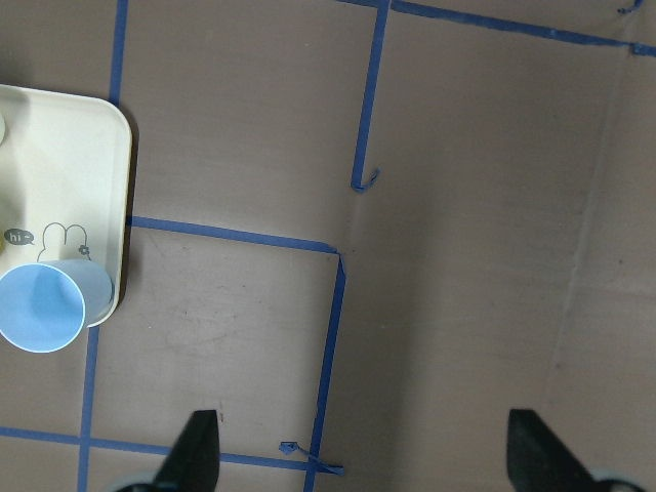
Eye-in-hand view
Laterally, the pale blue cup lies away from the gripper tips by 0.29 meters left.
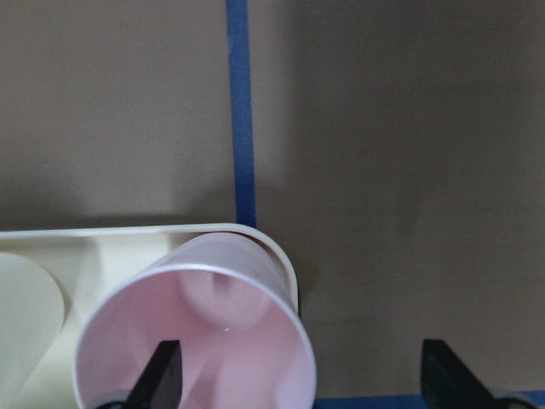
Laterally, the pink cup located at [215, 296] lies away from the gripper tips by 0.04 meters left.
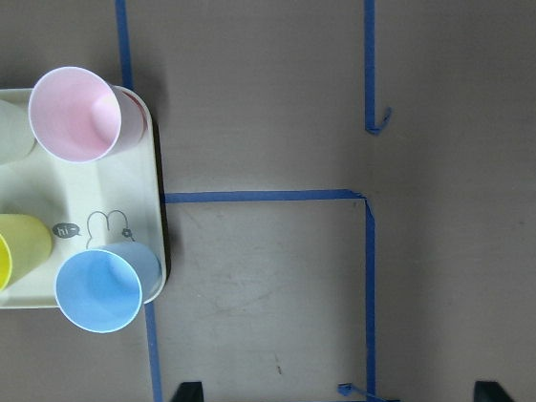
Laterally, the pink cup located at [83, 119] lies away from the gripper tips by 0.24 meters left.
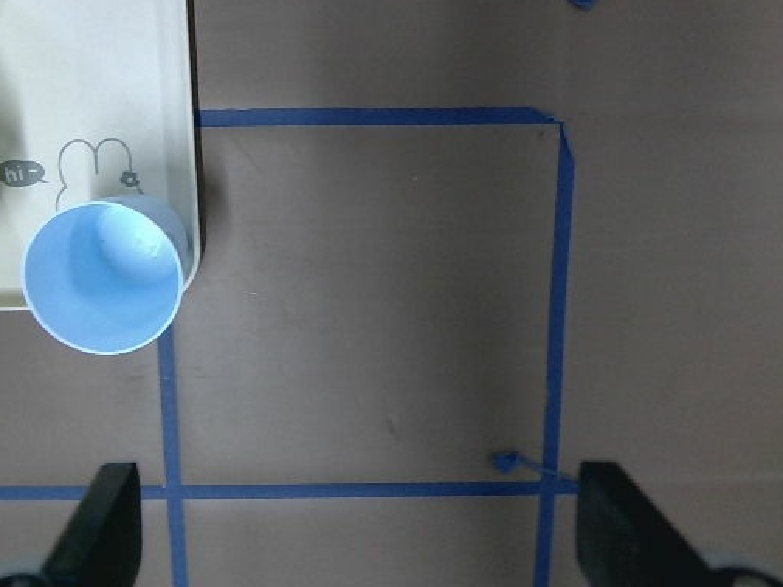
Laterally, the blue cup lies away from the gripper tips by 0.13 meters left.
